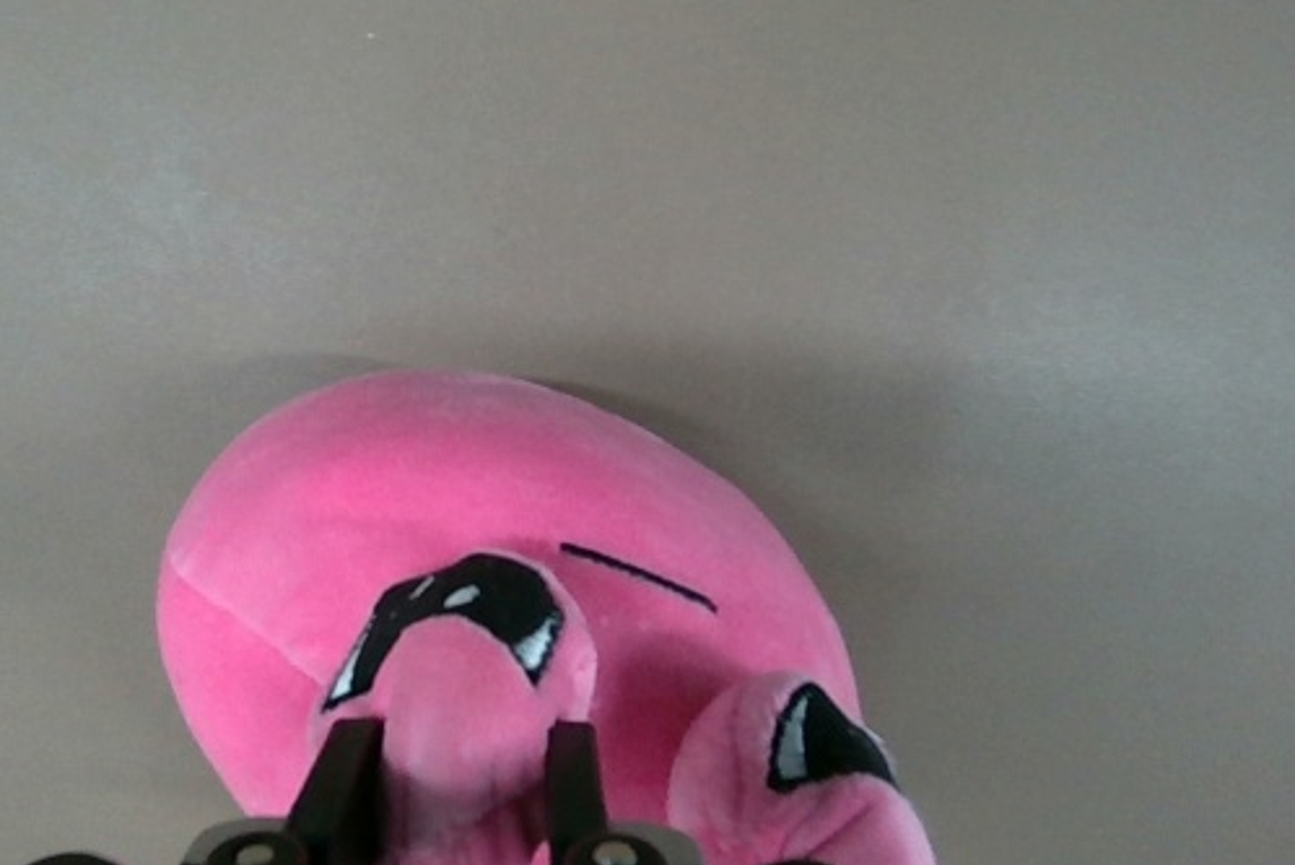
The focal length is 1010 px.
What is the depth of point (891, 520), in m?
0.334
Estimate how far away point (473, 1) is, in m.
0.307
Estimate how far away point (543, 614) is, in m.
0.165
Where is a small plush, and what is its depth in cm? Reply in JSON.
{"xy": [476, 562], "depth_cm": 17.3}
